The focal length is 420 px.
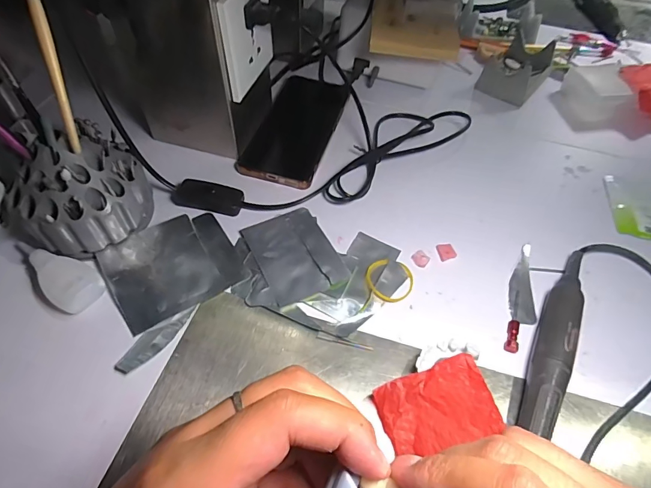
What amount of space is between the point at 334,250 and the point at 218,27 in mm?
203

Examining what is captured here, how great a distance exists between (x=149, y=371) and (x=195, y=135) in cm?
24.7

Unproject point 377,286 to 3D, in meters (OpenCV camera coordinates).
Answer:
(0.043, 0.035, 0.346)

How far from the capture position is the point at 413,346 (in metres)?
0.32

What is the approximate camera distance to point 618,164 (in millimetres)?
456

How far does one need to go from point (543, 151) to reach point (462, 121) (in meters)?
0.10

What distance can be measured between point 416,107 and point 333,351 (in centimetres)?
33.0

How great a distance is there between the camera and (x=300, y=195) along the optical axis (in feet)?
1.34

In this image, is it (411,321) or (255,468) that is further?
(411,321)

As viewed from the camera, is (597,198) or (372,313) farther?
(597,198)

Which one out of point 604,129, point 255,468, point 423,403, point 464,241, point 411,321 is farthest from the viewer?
point 604,129

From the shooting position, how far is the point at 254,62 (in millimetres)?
399

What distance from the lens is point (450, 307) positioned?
1.128ft

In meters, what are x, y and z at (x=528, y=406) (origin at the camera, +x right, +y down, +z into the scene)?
(0.138, 0.110, 0.278)

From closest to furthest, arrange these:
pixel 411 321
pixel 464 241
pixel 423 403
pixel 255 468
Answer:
pixel 255 468, pixel 423 403, pixel 411 321, pixel 464 241

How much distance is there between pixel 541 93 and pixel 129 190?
1.637ft

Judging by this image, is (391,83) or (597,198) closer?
(597,198)

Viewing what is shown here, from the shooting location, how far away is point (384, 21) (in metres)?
0.45

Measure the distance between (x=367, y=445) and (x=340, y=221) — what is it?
0.26m

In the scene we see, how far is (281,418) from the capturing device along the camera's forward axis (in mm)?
149

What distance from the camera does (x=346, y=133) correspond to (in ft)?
1.52

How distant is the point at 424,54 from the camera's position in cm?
45.3

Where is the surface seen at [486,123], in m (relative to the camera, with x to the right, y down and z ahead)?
(0.189, -0.141, 0.488)
